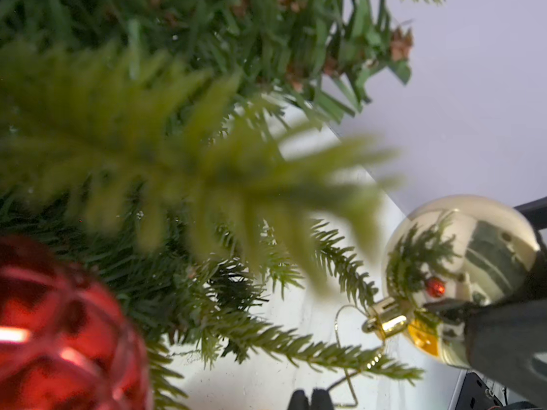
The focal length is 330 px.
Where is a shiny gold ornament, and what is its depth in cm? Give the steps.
Pixel: (467, 251)
Opposite edges: (436, 358), (496, 201)
Apparent span = √((496 - 436)² + (358 - 201)²) = 168 px
Actual span ≈ 5.6 cm
Depth = focal length · actual span / apparent span = 330 · 5.6 / 168 = 11.0 cm
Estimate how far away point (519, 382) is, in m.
0.10
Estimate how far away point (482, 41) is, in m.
0.48
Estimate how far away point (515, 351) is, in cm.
9.8
